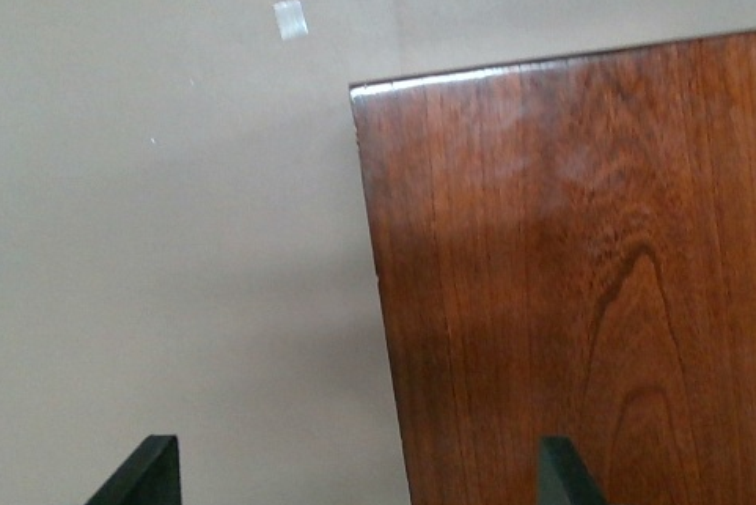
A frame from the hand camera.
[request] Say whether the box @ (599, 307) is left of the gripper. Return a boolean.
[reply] false
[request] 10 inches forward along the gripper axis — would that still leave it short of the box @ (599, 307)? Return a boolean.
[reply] false
